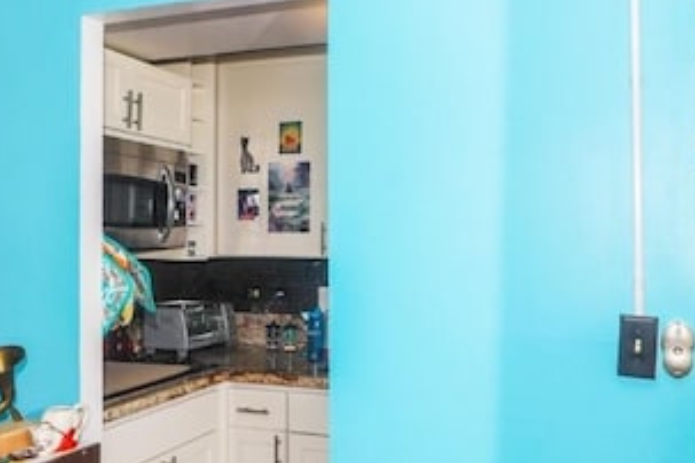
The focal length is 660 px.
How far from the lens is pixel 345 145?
5.62 ft

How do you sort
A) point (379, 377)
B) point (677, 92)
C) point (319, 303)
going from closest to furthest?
point (677, 92)
point (379, 377)
point (319, 303)

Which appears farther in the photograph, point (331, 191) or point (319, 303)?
point (319, 303)

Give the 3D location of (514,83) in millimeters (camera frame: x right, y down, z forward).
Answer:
(407, -355, 1547)

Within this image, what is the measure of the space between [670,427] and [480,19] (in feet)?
3.46

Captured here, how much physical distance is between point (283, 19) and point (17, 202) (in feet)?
3.43

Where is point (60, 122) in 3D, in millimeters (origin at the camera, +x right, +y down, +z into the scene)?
(-850, -329, 2082)

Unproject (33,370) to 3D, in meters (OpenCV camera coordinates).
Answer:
(-0.95, 0.42, 2.12)

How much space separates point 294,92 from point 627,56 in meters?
1.97

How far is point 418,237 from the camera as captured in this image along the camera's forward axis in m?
1.64

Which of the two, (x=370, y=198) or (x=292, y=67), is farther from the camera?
(x=292, y=67)

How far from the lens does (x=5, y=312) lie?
2165 mm

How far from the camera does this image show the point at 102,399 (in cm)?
213

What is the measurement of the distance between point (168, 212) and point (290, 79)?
2.94 ft

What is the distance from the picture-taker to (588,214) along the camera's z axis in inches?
58.4

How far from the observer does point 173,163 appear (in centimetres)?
314

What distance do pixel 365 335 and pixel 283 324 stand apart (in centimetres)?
163

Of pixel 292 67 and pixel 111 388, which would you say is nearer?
pixel 111 388

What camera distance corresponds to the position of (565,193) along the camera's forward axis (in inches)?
59.1

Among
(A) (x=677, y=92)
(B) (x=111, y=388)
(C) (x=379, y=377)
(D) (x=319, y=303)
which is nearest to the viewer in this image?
(A) (x=677, y=92)

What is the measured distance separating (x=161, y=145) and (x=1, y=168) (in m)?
0.85

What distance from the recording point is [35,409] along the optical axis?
2.12m

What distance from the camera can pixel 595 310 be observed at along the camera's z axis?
4.85ft
